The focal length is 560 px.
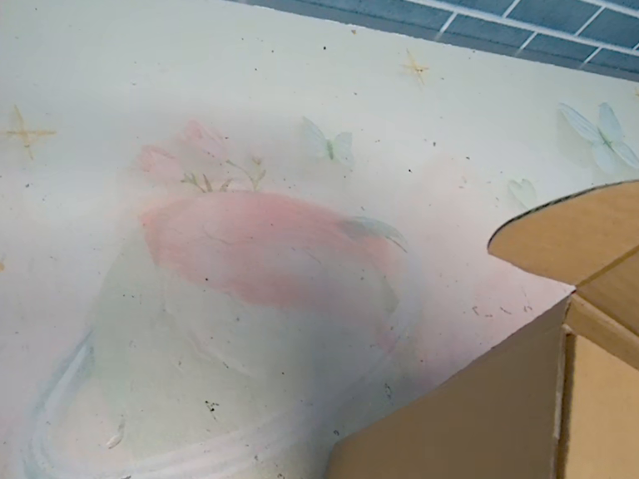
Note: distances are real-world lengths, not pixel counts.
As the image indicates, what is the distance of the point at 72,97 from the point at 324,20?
0.227 meters

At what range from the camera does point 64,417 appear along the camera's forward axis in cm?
23.3

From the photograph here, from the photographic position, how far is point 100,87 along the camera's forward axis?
34.0 centimetres

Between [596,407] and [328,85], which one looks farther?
[328,85]

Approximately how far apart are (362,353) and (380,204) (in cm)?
11.5

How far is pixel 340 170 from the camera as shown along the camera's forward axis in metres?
0.405

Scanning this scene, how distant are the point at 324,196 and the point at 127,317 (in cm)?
16.0

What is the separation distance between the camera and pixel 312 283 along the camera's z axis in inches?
13.41

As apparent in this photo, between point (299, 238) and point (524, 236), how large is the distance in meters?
0.195

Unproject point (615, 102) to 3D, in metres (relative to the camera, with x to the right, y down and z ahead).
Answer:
(0.333, -0.134, 0.695)

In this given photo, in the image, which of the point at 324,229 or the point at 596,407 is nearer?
the point at 596,407

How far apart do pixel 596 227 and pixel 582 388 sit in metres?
0.043

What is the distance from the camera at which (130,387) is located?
25.4 centimetres

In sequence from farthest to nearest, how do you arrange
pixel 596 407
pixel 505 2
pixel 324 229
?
pixel 505 2, pixel 324 229, pixel 596 407

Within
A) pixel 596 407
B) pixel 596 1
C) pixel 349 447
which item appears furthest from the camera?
pixel 596 1

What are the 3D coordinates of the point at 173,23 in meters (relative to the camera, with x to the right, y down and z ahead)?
(-0.097, -0.126, 0.398)

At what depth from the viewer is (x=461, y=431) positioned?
0.190 metres

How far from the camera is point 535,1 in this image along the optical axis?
62.5 centimetres

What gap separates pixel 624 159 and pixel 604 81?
4.35 inches

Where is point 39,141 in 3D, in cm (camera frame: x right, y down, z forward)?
(-14.7, -4.5, 30.2)

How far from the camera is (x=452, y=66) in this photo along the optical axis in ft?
1.806

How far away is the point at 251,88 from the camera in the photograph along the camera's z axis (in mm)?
404

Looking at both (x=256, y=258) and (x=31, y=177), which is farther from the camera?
(x=256, y=258)
